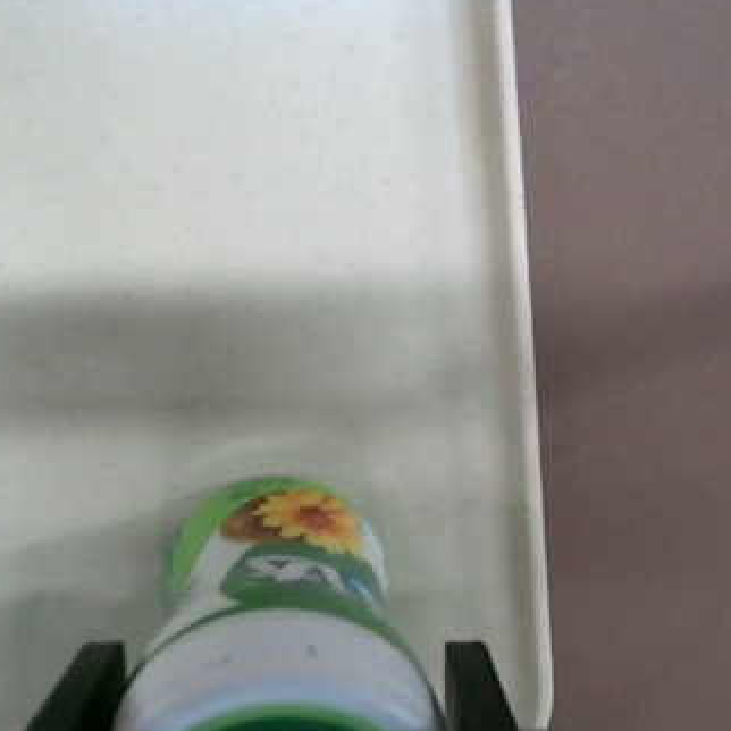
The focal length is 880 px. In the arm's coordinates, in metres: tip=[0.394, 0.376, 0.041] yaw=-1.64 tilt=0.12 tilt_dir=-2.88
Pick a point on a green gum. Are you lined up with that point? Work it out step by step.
Green gum: pixel (278, 702)
Spot straight below the gripper: (291, 674)
Gap right in the image: about 0.000 m
Gap up in the image: about 0.017 m (as if seen from straight overhead; perspective puts the point's pixel below the landing spot)
Image right, in the arm's axes = (cos(yaw), sin(yaw)) = (cos(-1.64), sin(-1.64)) = (-0.069, -0.998)
Image up, in the arm's axes = (-sin(yaw), cos(yaw)) = (0.998, -0.069)
Move = gap right * image right + gap up * image up = 0.000 * (-0.069, -0.998) + 0.017 * (0.998, -0.069) = (0.017, -0.001) m
Goal = tip + move = (0.394, 0.376) + (0.017, -0.001) = (0.411, 0.375) m
Distance to move = sqrt(0.017^2 + (-0.001)^2) = 0.017 m
Lined up (within 0.02 m)? 0.017 < 0.02, so yes
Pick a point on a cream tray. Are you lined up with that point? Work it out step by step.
Cream tray: pixel (178, 123)
Spot straight below the gripper: (291, 674)
Gap right in the image: about -0.021 m
Gap up in the image: about 0.097 m
Image right, in the arm's axes = (cos(yaw), sin(yaw)) = (cos(-1.64), sin(-1.64)) = (-0.069, -0.998)
Image up, in the arm's axes = (-sin(yaw), cos(yaw)) = (0.998, -0.069)
Move = gap right * image right + gap up * image up = -0.021 * (-0.069, -0.998) + 0.097 * (0.998, -0.069) = (0.098, 0.014) m
Goal = tip + move = (0.394, 0.376) + (0.098, 0.014) = (0.492, 0.390) m
Distance to move = sqrt(0.098^2 + 0.014^2) = 0.099 m
Lined up (within 0.02 m)? 0.099 >= 0.02, so no
